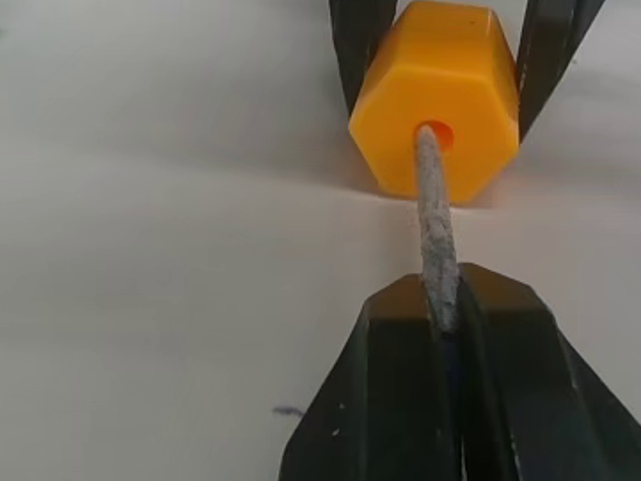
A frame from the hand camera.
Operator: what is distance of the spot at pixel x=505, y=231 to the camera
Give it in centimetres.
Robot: Around 13.3 centimeters.
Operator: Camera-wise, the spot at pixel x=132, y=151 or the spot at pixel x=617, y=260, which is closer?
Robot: The spot at pixel x=617, y=260.
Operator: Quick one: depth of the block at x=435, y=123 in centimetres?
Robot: Around 12.7 centimeters.
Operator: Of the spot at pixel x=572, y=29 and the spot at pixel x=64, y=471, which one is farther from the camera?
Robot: The spot at pixel x=572, y=29.
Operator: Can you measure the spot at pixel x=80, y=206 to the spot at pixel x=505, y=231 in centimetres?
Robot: Around 8.1 centimeters.
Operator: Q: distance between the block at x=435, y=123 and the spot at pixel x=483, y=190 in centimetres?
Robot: Around 2.3 centimeters.
